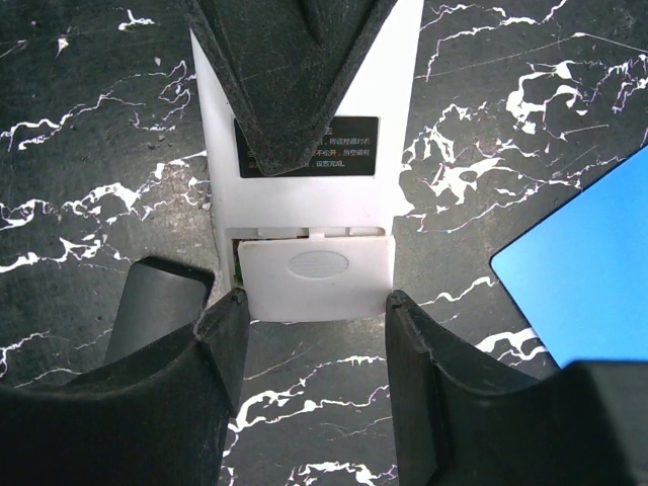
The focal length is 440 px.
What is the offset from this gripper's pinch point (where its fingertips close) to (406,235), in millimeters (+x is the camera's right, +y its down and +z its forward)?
(47, -23, 84)

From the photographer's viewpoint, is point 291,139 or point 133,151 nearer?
point 291,139

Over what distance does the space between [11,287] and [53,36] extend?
123mm

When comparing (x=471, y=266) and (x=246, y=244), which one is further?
(x=471, y=266)

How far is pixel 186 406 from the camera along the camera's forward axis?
0.262 ft

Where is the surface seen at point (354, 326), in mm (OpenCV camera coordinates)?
(17, 46, 240)

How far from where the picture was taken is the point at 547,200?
0.236 m

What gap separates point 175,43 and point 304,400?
0.195 metres

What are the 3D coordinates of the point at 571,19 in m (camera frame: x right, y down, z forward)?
(0.128, -0.116, 0.222)

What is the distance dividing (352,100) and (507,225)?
16.0cm

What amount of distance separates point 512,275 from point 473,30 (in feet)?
0.430

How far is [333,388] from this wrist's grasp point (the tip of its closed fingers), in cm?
11.4

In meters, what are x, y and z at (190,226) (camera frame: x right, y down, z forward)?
(-0.067, -0.008, 0.225)

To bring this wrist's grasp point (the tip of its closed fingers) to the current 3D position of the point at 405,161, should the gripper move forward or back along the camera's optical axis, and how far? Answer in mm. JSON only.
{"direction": "forward", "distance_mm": 78}

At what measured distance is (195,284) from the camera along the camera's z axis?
218 millimetres

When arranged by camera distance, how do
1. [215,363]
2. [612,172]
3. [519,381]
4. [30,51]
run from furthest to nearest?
[612,172] > [30,51] > [215,363] > [519,381]

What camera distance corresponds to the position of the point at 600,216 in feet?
0.782

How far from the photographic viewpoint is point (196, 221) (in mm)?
225

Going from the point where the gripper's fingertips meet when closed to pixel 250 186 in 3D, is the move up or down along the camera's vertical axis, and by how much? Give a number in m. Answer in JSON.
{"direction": "up", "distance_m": 0.035}

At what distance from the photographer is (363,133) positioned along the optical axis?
0.115 metres

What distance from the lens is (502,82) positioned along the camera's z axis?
22.4 cm

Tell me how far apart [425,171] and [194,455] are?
0.182 m

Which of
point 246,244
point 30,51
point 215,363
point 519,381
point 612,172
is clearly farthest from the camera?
point 612,172

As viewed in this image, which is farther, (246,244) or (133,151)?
(133,151)

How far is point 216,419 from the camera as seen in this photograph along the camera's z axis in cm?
9.8

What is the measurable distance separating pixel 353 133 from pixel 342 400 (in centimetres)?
17.6

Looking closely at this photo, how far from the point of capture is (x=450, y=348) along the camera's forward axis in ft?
0.295
